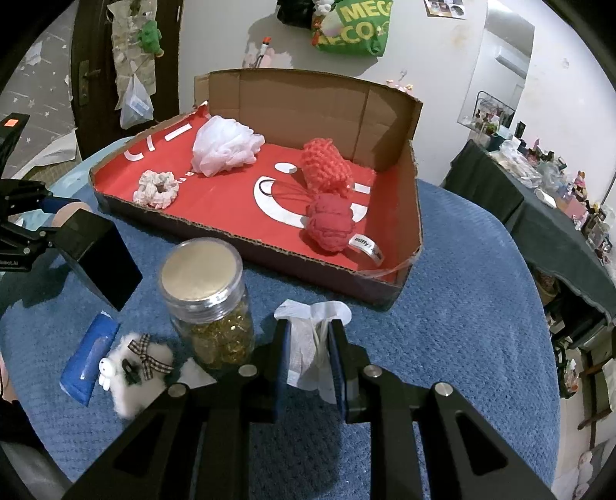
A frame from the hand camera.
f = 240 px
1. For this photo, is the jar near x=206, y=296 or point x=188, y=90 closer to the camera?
The jar near x=206, y=296.
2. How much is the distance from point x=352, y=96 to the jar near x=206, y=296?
About 0.334 meters.
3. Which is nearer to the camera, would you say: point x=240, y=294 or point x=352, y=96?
Point x=240, y=294.
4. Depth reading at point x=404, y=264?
About 0.129 meters.
